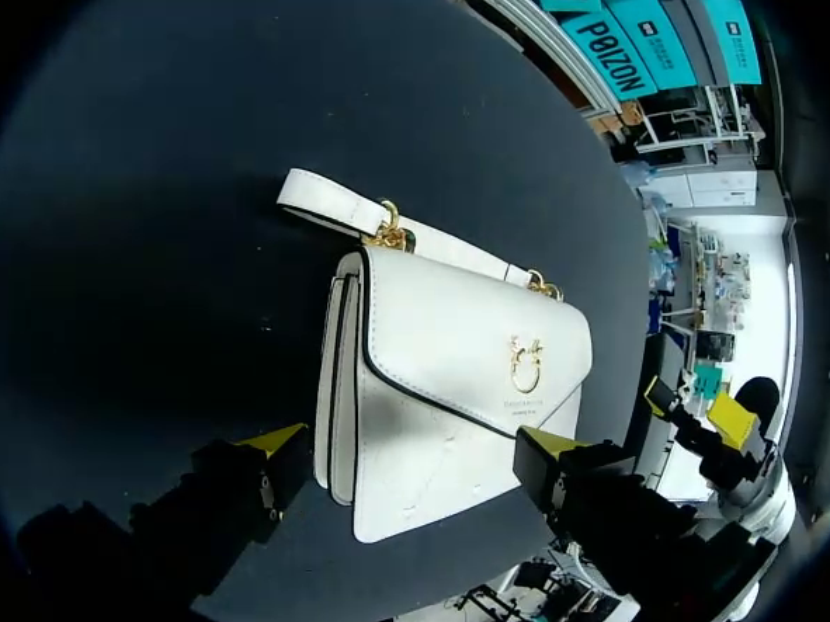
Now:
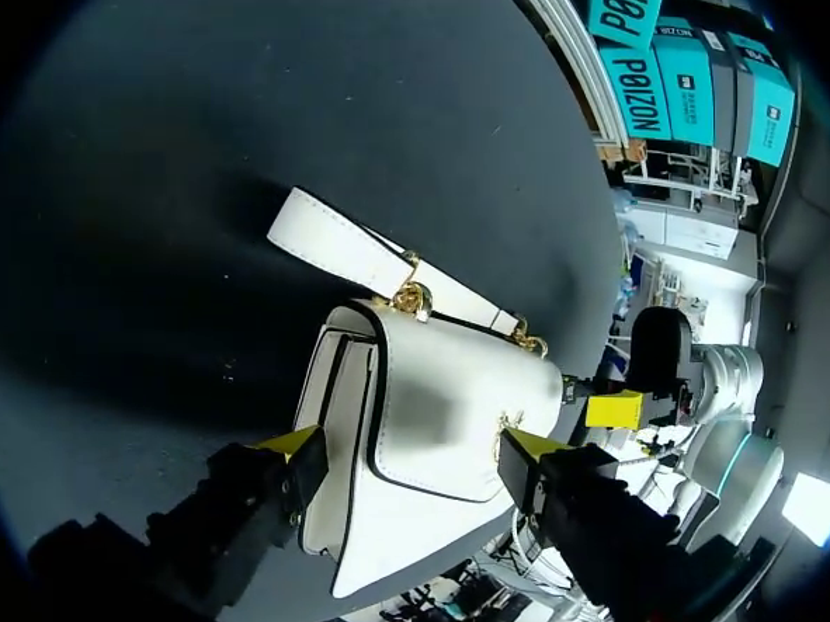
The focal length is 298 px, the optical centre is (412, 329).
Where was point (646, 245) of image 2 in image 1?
[676, 212]
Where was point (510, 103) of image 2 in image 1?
[474, 88]
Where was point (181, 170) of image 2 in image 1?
[214, 181]
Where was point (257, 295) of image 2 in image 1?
[283, 262]
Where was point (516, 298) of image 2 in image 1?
[527, 256]
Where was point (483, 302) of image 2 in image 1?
[491, 258]
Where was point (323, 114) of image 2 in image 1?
[312, 128]
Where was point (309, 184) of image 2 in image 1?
hidden
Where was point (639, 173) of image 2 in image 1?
[650, 140]
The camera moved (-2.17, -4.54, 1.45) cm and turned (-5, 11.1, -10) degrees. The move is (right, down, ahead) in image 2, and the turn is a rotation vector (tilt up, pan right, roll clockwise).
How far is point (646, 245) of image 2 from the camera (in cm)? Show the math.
Match in image 1: (676, 212)
Lens distortion: too large to triangulate
Estimated depth: about 315.2 cm
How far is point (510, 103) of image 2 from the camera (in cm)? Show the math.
Match in image 1: (474, 88)
Lens distortion: too large to triangulate
Estimated depth: about 18.0 cm
